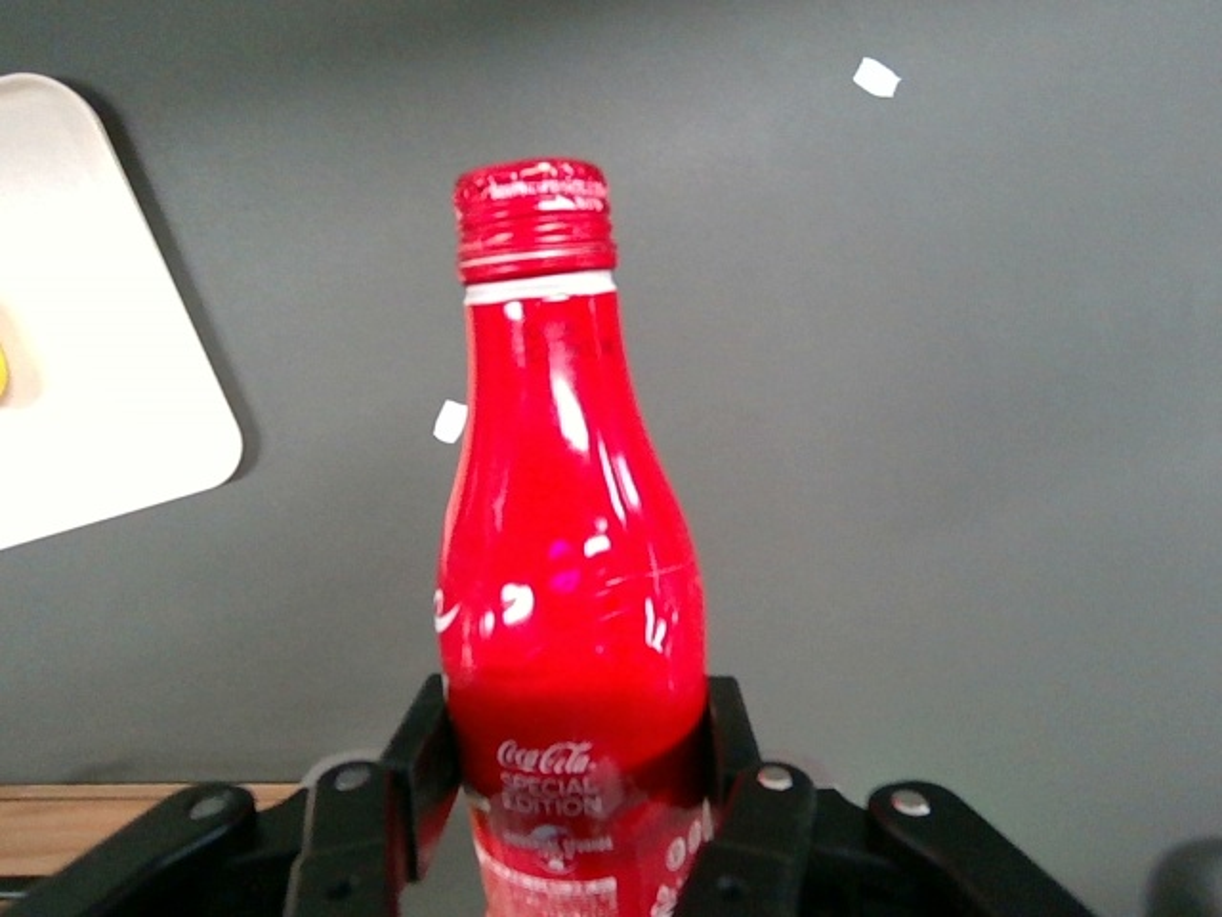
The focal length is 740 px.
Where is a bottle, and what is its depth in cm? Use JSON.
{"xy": [569, 593], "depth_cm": 12.4}
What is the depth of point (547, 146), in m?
0.48
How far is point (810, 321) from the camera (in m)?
0.54
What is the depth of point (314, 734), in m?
0.58
